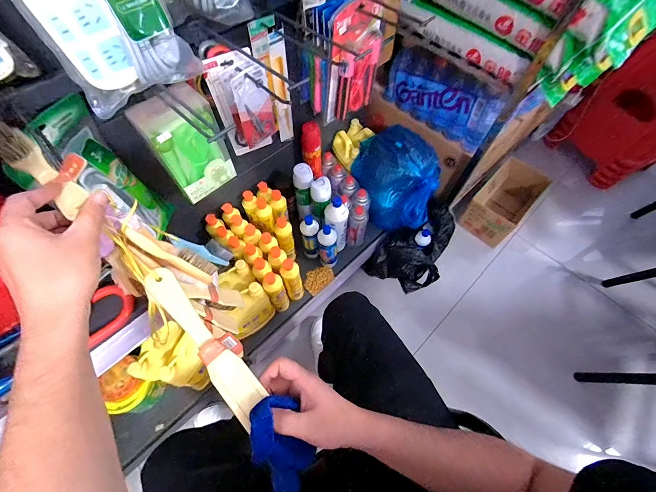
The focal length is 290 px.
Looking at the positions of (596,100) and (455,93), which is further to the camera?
(596,100)

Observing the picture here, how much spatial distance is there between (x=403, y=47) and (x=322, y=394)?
0.99 metres

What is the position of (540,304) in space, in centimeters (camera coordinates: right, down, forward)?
(92.1, 25.3, 127.0)

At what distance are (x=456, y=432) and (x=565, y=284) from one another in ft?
3.86

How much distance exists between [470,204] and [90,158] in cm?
119.7

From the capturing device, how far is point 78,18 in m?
0.34

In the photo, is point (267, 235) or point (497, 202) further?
point (497, 202)

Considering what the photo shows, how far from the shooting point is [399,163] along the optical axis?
2.902 ft

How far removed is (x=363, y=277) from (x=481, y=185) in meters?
0.69

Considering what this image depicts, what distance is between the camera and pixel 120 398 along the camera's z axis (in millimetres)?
744

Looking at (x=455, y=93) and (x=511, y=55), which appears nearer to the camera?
(x=511, y=55)

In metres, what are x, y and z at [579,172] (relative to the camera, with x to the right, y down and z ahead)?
(1.216, -0.358, 1.413)

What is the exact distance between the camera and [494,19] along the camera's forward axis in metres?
0.68

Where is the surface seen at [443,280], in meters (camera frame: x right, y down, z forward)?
(0.498, 0.149, 1.255)

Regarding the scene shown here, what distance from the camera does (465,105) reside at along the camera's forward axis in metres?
0.87

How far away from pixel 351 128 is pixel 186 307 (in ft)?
3.04

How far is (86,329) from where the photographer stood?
24.4cm

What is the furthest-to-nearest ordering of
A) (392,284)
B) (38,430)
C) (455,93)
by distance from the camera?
1. (392,284)
2. (455,93)
3. (38,430)

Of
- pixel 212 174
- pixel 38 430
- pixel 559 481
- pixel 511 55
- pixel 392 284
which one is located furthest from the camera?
pixel 392 284

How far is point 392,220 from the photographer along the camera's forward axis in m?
1.00

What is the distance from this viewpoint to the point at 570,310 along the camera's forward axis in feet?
3.98

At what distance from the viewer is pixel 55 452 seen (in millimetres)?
197

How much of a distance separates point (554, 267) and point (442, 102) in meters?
0.85
